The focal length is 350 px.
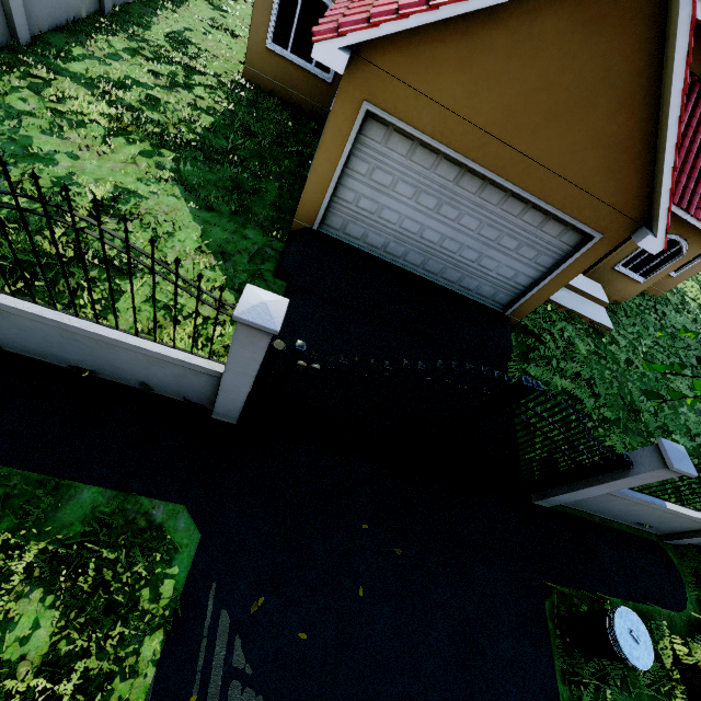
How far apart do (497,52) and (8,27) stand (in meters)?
9.69

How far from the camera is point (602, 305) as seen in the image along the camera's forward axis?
11.8m

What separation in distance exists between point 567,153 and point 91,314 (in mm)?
7827

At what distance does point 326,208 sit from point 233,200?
2.05 metres

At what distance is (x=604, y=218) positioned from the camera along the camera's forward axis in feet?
21.6

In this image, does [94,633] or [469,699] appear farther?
[469,699]

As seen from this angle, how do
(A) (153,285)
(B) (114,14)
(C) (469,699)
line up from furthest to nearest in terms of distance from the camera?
(B) (114,14) > (C) (469,699) > (A) (153,285)

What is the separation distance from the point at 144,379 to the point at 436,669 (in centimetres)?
533

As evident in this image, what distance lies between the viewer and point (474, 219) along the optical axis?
23.0 ft

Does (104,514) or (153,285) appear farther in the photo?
(104,514)

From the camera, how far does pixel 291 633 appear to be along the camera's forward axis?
4094 mm

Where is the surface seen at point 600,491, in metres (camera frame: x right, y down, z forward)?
(4.09, 2.30, 5.73)

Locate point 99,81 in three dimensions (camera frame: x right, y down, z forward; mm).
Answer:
(-5595, -5985, 7801)

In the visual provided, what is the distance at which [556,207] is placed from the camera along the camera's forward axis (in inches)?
256

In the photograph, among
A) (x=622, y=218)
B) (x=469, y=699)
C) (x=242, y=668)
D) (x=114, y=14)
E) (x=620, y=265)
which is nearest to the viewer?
(x=242, y=668)

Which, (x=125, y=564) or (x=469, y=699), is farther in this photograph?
(x=469, y=699)

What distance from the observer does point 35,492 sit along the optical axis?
12.6 feet

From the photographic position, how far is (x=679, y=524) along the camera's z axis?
6.90m

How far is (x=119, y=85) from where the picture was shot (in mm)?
7895

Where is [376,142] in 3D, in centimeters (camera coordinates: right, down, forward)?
(45, -362, 611)

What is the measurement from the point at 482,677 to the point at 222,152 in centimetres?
1068

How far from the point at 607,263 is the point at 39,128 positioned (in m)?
15.2

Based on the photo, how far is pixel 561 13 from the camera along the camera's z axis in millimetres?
4543
